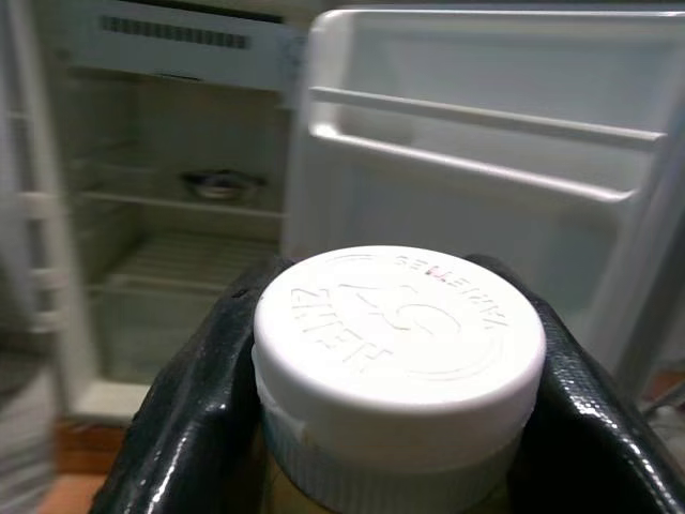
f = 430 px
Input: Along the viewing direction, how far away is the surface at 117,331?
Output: 84.4 centimeters
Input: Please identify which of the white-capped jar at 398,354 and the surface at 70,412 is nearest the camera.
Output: The white-capped jar at 398,354
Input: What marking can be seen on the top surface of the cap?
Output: The top bears raised lettering, including the word "HEINZ", around an embossed design.
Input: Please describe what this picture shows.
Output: A container with a white lid is held between two black gripper fingers in front of an open, nearly empty refrigerator.
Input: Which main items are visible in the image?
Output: Refrigerator, door racks, shelves, capped container, black gripper fingers.
